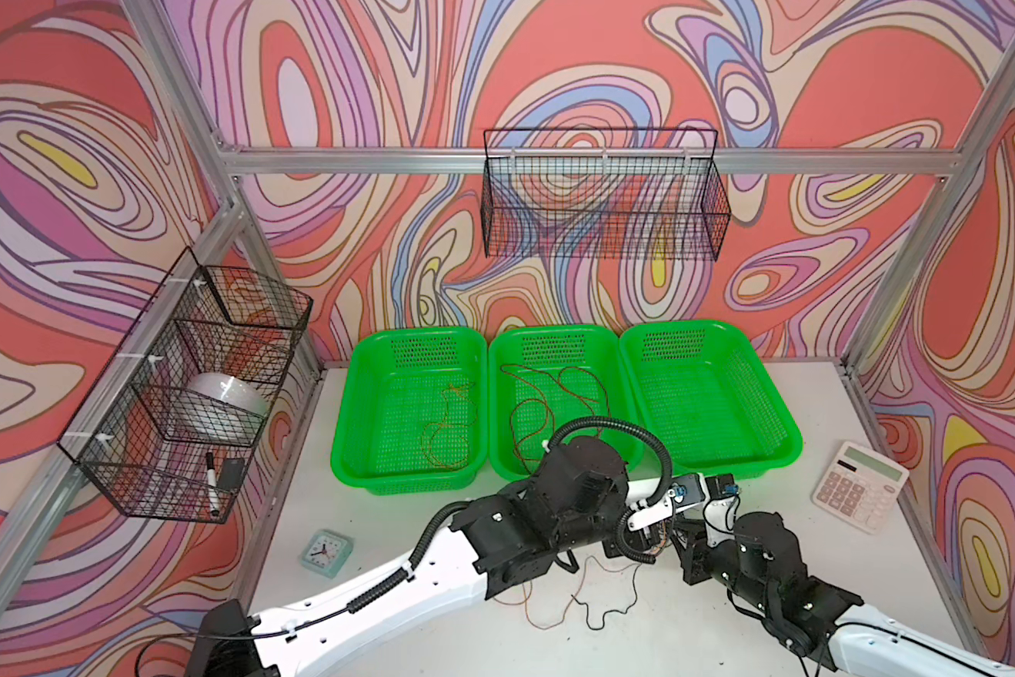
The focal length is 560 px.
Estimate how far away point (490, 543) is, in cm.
50.2
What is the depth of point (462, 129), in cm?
91.1
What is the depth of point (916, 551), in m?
0.963
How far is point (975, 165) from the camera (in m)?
0.923
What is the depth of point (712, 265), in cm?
111.7
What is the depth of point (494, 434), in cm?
99.5
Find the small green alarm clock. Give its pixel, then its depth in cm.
(327, 552), 91.9 cm
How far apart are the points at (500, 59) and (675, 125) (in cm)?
29.4
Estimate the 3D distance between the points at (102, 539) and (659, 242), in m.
0.965
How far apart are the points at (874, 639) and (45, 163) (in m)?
1.008
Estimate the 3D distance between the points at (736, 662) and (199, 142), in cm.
113.4
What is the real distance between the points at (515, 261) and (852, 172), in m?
0.617
